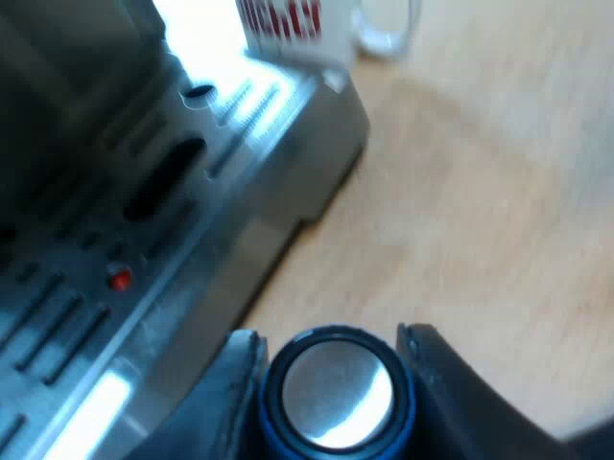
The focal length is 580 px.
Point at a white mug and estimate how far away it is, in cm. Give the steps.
Location: (327, 31)
Endpoints: (245, 33), (410, 33)
Apparent size = 410 - 245 = 165 px
Actual size ≈ 10.6 cm
Depth = focal length * actual size / apparent size = 580 * 10.6 / 165 = 37.3 cm
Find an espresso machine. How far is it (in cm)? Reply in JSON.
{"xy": [160, 181], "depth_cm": 28.1}
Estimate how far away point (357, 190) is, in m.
0.328
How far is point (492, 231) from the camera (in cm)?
29.5
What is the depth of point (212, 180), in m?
0.267
